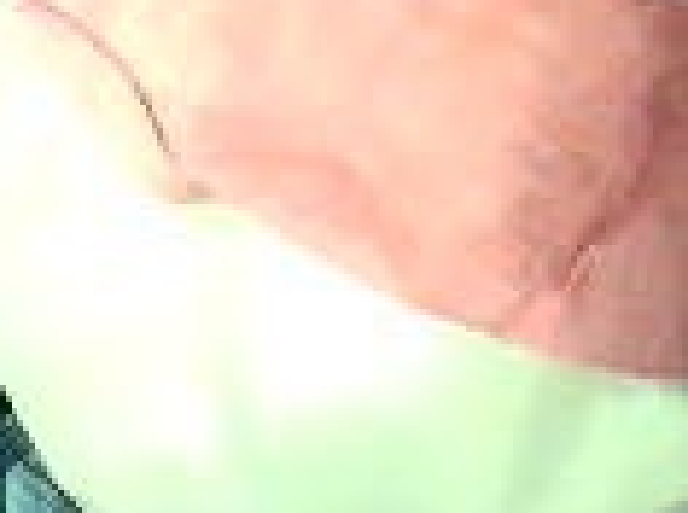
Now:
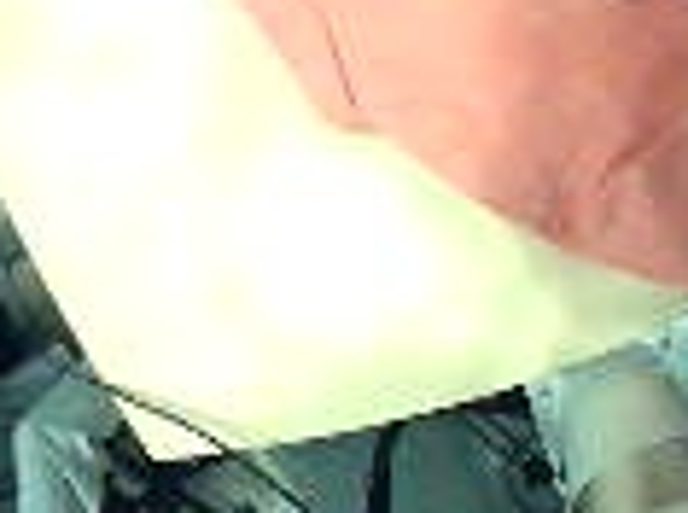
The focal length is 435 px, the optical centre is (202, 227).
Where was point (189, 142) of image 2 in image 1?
[134, 302]
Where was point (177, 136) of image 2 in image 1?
[121, 292]
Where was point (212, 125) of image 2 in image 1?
[159, 289]
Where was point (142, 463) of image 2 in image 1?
hidden
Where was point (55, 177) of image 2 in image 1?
[2, 295]
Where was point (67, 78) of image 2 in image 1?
[5, 191]
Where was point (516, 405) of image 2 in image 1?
out of view
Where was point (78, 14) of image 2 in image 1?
[12, 117]
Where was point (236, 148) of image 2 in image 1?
[187, 323]
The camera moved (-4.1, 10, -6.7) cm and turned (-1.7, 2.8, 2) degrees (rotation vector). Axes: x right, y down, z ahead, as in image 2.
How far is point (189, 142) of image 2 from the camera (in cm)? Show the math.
Same point in image 1: (134, 302)
Lens distortion: small
Without the rotation = (134, 302) rotated by (1.7, -2.8, -2) degrees = (115, 292)
Disparity in y = 292 - 142 = 150 px
Pixels from centre = 292 - 227 = 65 px
Depth = (focal length · move down - pixels from centre · move ahead) / disparity = (435 · 10 - 65 · (-6.7)) / 150 = (4350 - (-435.5)) / 150 = 4785.5 / 150 = 31.9 cm
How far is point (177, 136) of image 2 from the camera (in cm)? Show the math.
Same point in image 1: (121, 292)
Lens distortion: small
Without the rotation = (121, 292) rotated by (1.7, -2.8, -2) degrees = (101, 283)
Disparity in y = 283 - 136 = 147 px
Pixels from centre = 283 - 227 = 56 px
Depth = (focal length · move down - pixels from centre · move ahead) / disparity = (435 · 10 - 56 · (-6.7)) / 147 = (4350 - (-375.2)) / 147 = 4725.2 / 147 = 32.1 cm
